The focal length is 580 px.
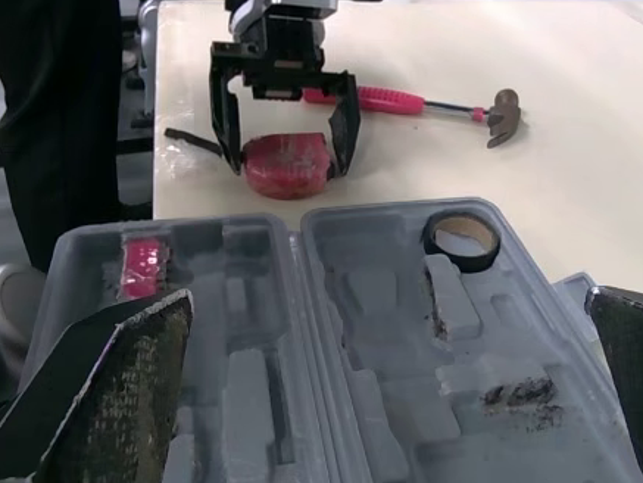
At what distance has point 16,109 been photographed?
88.1 cm

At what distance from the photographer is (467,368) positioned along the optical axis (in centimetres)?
25.3

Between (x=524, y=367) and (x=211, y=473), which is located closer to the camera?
(x=211, y=473)

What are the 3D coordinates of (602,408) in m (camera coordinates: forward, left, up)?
(0.241, -0.122, -0.073)

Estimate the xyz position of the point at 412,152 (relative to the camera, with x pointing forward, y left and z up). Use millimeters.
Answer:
(420, -67, 64)

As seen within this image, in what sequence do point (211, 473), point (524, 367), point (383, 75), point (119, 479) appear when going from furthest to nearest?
point (383, 75) → point (524, 367) → point (211, 473) → point (119, 479)

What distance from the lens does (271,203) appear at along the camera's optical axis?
37.3 cm

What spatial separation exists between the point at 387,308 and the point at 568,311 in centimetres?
8.8

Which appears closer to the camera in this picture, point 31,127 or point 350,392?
point 350,392

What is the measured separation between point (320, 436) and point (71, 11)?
0.799 m

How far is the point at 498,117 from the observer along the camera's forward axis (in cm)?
43.8

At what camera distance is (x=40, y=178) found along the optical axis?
92.7cm

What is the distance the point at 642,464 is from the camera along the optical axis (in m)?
0.082

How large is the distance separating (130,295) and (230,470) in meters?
0.108

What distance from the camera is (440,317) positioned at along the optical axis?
0.909ft

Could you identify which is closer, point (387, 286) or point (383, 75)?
point (387, 286)

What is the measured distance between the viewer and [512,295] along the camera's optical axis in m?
0.294

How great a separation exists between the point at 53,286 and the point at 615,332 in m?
0.268

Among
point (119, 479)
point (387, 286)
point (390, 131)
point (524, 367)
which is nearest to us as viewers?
point (119, 479)

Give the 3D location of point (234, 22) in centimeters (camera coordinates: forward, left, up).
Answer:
(41.5, 6.1, 15.3)

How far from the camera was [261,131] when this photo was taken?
447 mm

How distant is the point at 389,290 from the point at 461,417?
0.259ft

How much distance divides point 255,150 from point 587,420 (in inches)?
10.14
